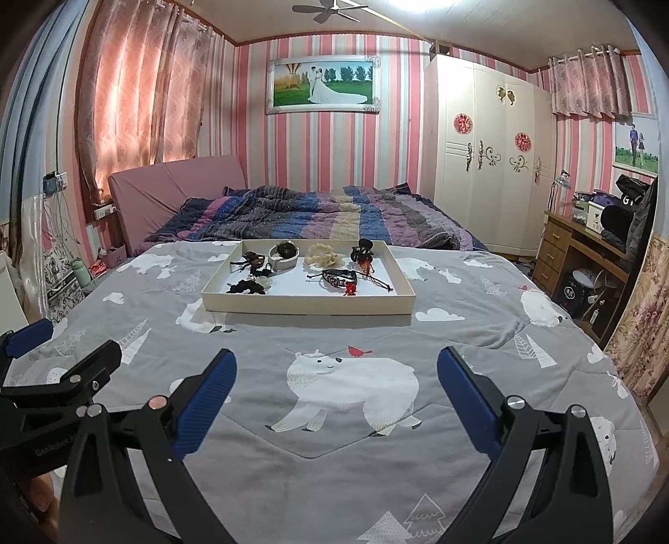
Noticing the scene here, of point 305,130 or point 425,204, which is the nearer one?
point 425,204

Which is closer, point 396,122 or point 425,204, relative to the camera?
point 425,204

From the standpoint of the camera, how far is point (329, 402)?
0.797 feet

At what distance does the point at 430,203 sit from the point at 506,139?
1.20 metres

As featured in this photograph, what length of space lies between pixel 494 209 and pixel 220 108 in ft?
10.82

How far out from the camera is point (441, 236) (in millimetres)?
1250

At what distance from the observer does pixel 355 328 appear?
35.4 cm

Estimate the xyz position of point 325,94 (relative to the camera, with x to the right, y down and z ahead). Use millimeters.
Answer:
(-114, -2108, 2482)

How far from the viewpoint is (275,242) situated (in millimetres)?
569

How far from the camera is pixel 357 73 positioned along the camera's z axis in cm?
232.8

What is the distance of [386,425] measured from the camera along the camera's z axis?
21.7 centimetres

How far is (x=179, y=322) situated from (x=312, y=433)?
0.872 feet

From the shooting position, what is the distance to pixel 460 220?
2450mm

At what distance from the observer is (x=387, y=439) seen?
202mm

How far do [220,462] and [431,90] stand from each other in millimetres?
3101

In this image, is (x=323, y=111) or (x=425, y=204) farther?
(x=323, y=111)

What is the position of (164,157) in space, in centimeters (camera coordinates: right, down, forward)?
(-141.9, -97.6, 164.0)

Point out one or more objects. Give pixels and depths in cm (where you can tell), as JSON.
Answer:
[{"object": "desk", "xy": [586, 246]}, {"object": "matt cardboard tray", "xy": [310, 301], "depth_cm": 36.5}]
